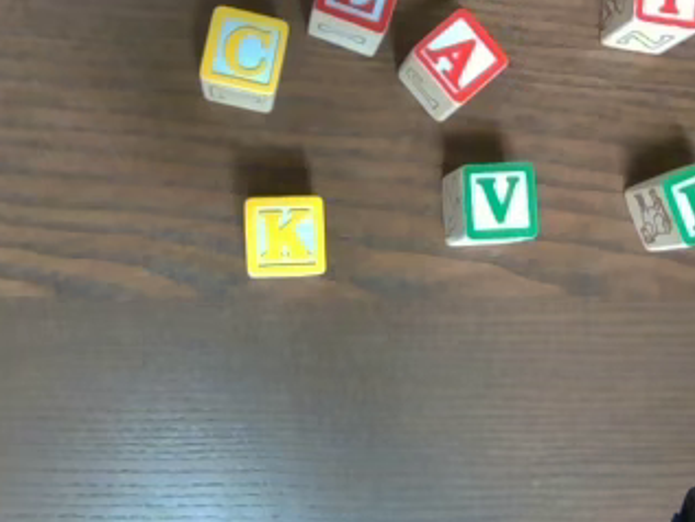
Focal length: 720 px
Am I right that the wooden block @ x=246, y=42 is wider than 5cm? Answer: no
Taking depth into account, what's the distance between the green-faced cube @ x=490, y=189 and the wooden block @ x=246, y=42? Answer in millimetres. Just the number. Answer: 111
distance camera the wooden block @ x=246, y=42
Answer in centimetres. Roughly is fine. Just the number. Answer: 27
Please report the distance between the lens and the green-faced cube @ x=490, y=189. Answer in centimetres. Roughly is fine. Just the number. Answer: 28
